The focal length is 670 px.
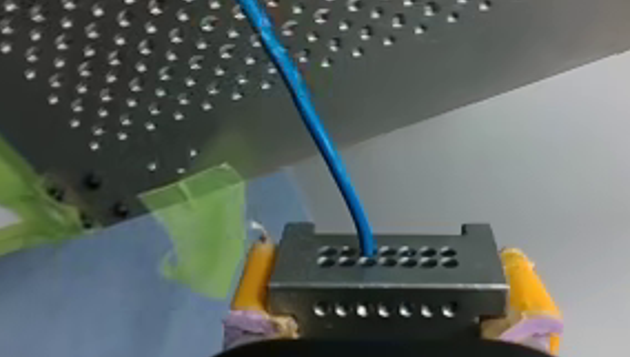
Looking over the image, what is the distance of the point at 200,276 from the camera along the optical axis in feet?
1.517

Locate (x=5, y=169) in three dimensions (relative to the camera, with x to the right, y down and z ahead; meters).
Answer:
(-0.201, -0.006, 0.459)

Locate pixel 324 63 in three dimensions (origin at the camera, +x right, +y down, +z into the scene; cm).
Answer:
(0.6, -7.1, 40.8)

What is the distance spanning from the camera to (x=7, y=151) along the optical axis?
44.8cm

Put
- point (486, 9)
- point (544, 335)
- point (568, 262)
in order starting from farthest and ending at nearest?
1. point (568, 262)
2. point (486, 9)
3. point (544, 335)

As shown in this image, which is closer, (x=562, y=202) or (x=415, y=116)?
(x=415, y=116)

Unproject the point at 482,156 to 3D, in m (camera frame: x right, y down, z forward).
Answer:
(0.212, -0.028, 0.830)

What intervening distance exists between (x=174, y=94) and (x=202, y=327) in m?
0.307

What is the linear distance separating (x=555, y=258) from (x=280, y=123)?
49.4 cm

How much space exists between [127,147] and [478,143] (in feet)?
1.624

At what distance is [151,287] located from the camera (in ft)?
2.108

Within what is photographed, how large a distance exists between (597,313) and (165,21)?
0.602m

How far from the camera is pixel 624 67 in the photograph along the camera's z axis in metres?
0.789

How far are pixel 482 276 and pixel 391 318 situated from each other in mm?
17

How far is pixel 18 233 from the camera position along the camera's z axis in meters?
0.514

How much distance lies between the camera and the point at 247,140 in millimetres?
446

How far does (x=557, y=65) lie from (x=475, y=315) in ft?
1.109

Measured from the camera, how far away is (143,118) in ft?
1.414

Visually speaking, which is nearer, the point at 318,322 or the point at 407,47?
the point at 318,322

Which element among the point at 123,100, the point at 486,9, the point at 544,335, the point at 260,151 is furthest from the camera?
the point at 260,151

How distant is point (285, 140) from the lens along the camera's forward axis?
44.6 cm

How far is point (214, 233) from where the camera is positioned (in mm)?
482
